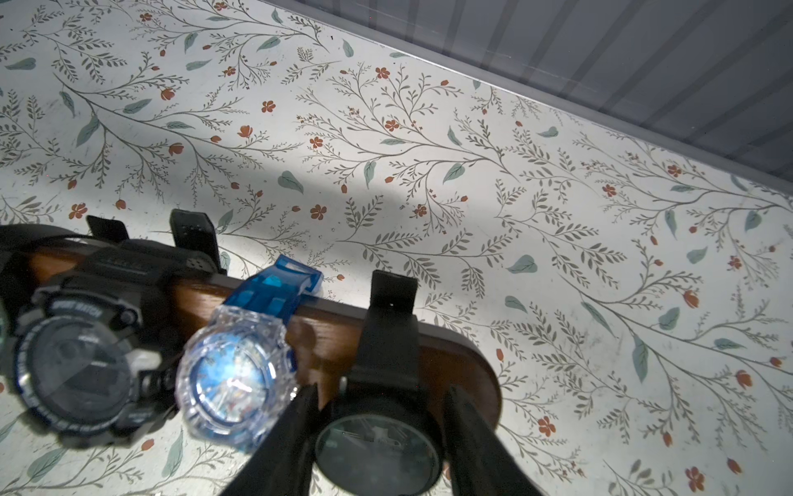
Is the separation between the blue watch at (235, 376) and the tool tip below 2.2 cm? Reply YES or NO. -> NO
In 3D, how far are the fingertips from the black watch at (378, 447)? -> 0.017 m
